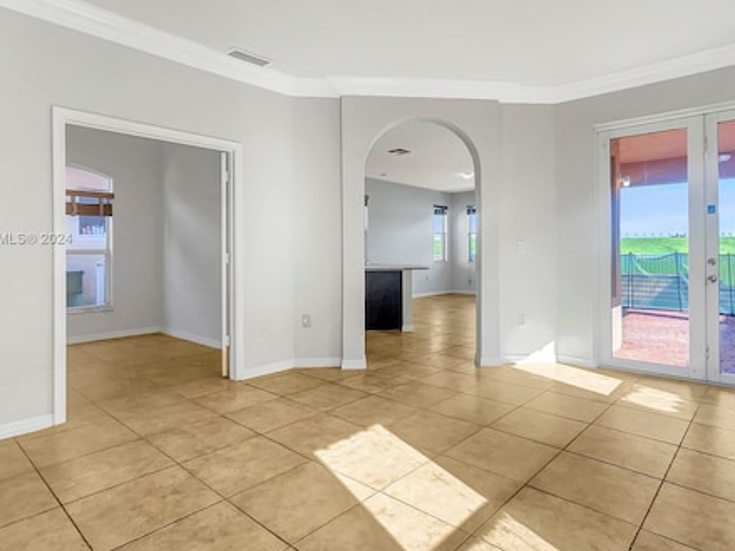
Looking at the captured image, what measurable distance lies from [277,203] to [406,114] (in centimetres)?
158

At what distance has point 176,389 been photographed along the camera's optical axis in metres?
4.11

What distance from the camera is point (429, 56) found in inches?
148

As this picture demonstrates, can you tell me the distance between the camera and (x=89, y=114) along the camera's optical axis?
3267mm

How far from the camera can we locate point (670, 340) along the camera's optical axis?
4.18 metres

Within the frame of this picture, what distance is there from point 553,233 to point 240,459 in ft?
12.0

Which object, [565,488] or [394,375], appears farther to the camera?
[394,375]

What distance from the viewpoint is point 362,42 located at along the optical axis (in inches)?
138

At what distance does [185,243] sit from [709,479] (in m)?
5.95

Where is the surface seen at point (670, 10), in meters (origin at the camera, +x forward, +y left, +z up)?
(2.89, -2.15, 1.88)

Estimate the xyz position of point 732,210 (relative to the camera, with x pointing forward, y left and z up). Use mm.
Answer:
(3622, -3145, 569)

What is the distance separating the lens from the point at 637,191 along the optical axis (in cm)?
415

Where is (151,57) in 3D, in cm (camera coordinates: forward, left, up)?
(353, 171, 174)

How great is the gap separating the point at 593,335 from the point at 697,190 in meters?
1.66

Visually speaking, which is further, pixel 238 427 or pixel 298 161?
pixel 298 161

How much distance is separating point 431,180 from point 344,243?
654cm

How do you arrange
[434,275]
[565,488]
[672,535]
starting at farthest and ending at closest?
[434,275] → [565,488] → [672,535]

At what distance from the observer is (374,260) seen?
34.7ft

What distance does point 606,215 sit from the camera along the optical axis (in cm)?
430

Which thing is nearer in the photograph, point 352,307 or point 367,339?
point 352,307

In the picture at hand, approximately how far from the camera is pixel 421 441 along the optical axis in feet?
9.46

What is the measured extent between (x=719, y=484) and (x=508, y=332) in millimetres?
2510

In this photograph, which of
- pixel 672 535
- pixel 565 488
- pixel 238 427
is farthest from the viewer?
pixel 238 427
